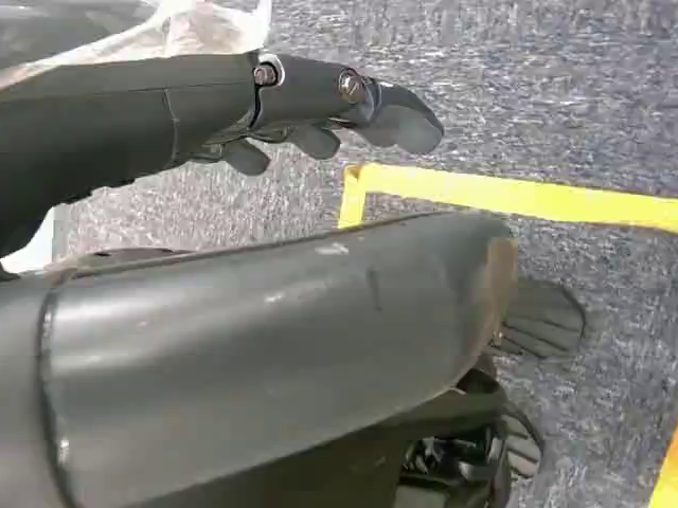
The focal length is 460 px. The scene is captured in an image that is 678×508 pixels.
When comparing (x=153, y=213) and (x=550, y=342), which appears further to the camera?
(x=153, y=213)

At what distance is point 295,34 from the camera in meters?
0.767

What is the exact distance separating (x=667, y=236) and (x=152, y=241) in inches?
35.74

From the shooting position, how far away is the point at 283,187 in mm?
787

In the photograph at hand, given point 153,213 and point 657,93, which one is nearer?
point 657,93

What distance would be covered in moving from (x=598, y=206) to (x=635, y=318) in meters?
0.131

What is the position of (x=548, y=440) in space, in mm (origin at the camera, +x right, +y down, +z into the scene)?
(258, 232, 571)

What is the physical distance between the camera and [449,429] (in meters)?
0.219

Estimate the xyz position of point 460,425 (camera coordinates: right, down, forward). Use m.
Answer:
(0.058, 0.083, 0.222)

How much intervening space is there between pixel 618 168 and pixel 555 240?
103 millimetres

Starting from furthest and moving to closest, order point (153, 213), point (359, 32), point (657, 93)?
1. point (153, 213)
2. point (359, 32)
3. point (657, 93)

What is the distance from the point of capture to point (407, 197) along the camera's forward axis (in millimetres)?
665

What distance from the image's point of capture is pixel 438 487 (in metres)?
0.216

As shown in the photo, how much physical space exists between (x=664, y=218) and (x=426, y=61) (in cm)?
35.7

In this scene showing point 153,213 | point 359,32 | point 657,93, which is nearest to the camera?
point 657,93

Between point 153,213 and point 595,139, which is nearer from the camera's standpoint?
point 595,139

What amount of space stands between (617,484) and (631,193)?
33.3 centimetres

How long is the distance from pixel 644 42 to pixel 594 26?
5.6cm

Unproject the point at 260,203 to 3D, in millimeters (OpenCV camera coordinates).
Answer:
(-144, -91, 815)

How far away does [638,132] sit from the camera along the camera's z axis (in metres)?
0.518

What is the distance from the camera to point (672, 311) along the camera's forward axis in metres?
0.503

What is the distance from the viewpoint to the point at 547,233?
0.568 metres

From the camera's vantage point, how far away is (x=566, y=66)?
21.87 inches
